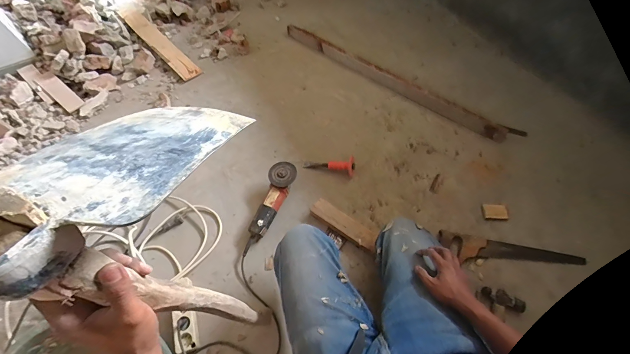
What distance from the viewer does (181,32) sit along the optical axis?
1.614 meters

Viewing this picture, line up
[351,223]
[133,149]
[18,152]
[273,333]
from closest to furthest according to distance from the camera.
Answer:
[133,149]
[273,333]
[351,223]
[18,152]

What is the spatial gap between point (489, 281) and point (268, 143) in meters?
0.903

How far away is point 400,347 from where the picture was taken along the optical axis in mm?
517

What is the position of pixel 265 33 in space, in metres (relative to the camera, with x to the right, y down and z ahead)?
(-0.268, -0.776, 1.564)

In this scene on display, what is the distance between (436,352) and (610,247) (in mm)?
991

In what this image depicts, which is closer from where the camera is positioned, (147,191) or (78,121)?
(147,191)

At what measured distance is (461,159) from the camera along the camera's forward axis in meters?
1.112

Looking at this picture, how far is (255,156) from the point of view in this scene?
3.804 feet

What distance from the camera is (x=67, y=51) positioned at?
4.443 ft

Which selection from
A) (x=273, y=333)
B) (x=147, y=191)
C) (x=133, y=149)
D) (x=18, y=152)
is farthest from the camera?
(x=18, y=152)

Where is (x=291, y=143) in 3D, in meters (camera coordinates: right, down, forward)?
(-0.095, -0.136, 1.184)

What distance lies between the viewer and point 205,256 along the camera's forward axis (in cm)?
97.4

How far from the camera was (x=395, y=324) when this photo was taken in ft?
1.849

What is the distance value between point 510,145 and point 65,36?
2.010m

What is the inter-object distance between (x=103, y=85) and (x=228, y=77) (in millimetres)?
591

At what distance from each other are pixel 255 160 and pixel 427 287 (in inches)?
30.51

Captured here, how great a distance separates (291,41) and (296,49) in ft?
0.194

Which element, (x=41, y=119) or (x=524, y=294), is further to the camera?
(x=41, y=119)

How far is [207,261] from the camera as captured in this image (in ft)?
3.180

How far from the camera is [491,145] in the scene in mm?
1154

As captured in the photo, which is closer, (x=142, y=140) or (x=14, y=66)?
(x=142, y=140)

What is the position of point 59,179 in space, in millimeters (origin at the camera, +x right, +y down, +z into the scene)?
(-210, 2, 238)
